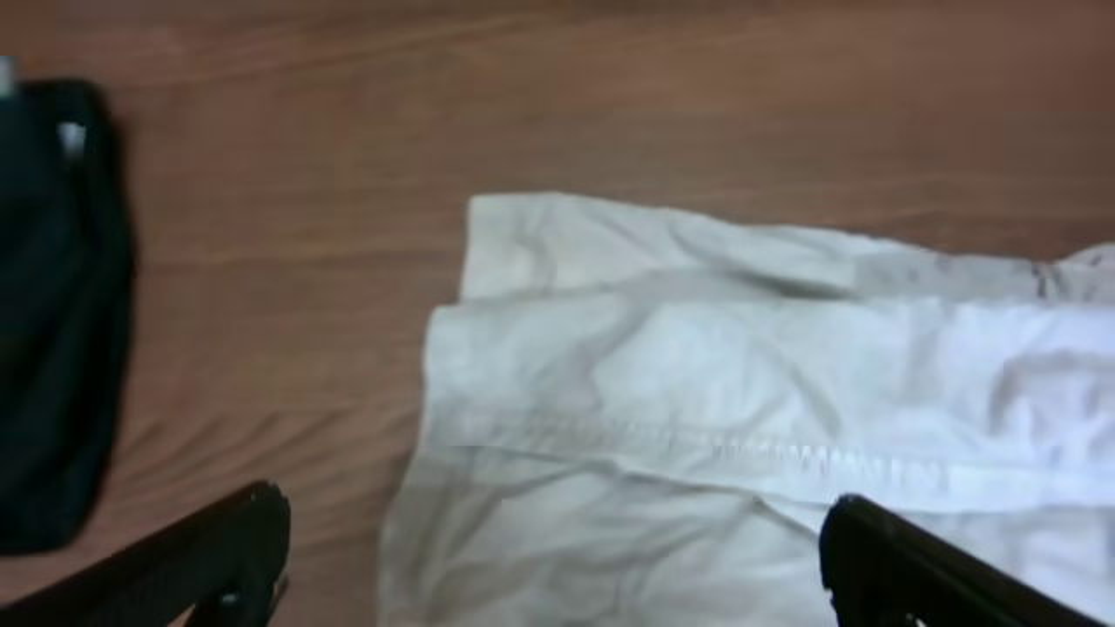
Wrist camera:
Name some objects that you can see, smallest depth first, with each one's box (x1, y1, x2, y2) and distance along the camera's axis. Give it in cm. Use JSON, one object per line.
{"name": "black fabric bag", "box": [0, 82, 134, 554], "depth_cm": 29.2}
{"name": "white cloth garment", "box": [380, 193, 1115, 627], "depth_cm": 30.8}

